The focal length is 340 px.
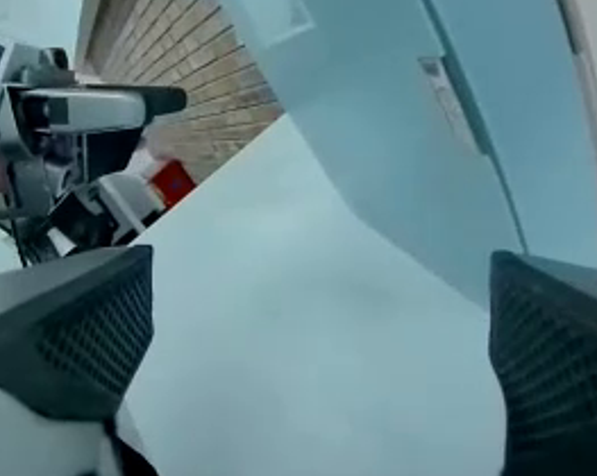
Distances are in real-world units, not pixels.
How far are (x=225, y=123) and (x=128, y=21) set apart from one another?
65.6cm

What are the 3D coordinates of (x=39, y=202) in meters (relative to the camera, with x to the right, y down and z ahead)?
(-0.210, -0.012, 0.255)

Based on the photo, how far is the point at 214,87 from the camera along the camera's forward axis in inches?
41.27

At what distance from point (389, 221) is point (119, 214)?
92.56 inches

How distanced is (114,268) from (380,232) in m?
0.263

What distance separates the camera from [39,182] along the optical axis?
0.809 ft

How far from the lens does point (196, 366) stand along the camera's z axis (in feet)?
1.040

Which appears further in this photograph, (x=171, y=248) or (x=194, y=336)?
(x=171, y=248)

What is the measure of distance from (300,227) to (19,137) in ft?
0.928

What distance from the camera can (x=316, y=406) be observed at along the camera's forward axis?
0.233 m

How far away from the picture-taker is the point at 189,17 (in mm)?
843

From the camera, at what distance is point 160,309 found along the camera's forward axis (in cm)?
41.6

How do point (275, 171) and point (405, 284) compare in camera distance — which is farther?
point (275, 171)

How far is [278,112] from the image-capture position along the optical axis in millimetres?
900

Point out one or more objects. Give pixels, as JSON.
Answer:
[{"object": "blue box", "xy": [362, 21]}]

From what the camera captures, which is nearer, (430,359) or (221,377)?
(430,359)

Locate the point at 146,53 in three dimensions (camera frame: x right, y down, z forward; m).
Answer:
(-0.674, -0.731, 1.255)

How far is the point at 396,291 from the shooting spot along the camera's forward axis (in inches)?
10.47
